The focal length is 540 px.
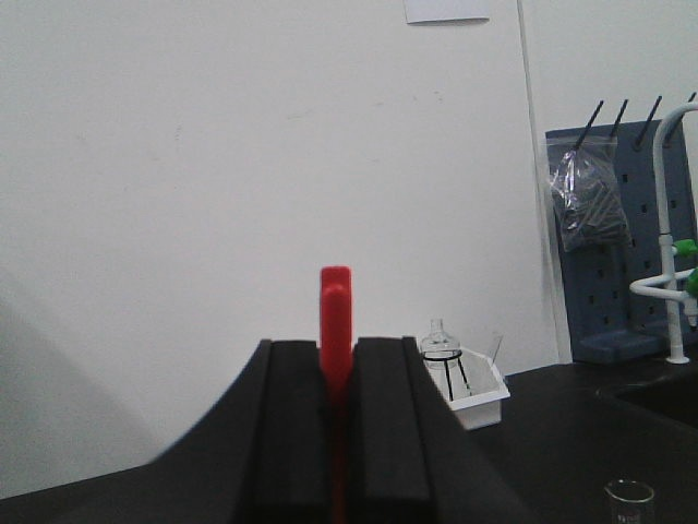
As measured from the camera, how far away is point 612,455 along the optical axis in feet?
2.721

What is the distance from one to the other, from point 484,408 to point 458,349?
113mm

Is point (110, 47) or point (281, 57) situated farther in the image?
point (281, 57)

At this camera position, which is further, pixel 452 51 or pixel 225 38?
pixel 452 51

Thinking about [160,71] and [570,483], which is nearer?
[570,483]

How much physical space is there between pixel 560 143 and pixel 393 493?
4.263 feet

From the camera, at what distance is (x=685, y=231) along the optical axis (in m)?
1.359

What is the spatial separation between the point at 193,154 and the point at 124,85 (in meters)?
0.172

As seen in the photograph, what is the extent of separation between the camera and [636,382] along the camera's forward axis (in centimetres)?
110.7

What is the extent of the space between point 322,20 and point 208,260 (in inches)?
21.25

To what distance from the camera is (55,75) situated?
970 millimetres

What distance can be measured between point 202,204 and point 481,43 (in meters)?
0.714

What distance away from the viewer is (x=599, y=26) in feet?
4.262

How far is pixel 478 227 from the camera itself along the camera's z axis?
3.995ft

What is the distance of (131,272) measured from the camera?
1010mm

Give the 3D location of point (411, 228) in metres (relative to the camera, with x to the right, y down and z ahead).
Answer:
(0.167, -0.023, 1.170)

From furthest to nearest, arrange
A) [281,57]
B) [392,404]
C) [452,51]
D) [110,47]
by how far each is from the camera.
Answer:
[452,51] → [281,57] → [110,47] → [392,404]

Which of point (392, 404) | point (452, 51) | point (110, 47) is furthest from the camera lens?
point (452, 51)

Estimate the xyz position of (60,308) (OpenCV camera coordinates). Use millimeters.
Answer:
(-492, 123, 976)

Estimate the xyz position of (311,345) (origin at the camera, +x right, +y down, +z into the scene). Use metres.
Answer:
(-0.005, 0.022, 0.112)

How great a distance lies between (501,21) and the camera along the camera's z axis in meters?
1.228

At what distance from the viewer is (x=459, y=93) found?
1200 mm

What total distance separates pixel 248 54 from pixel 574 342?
97.0 centimetres
